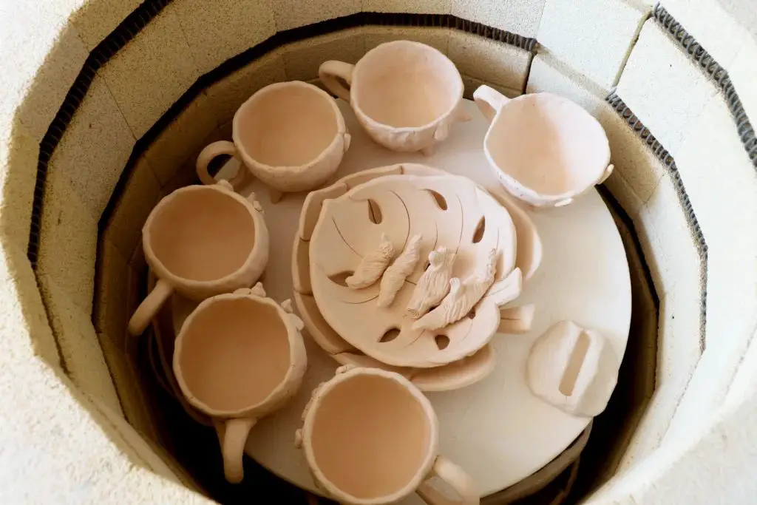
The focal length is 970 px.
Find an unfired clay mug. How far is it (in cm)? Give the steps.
Pixel: (239, 364)
Edge pixels: (226, 479), (258, 282)
Span in the image = √((258 − 226)² + (479 − 282)²) = 200 px
Actual span ≈ 13.3 cm
Distance = focal length × actual span / span in the image = 970 × 13.3 / 200 = 64.5 cm
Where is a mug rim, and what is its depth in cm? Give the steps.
Pixel: (525, 188)
Edge pixels: (486, 160), (609, 148)
Span in the image = √((609 − 486)² + (160 − 148)²) = 124 px
Actual span ≈ 8.6 cm
Distance = focal length × actual span / span in the image = 970 × 8.6 / 124 = 67.3 cm
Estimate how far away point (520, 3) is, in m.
0.70
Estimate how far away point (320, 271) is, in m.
0.66
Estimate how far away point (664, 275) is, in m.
0.71
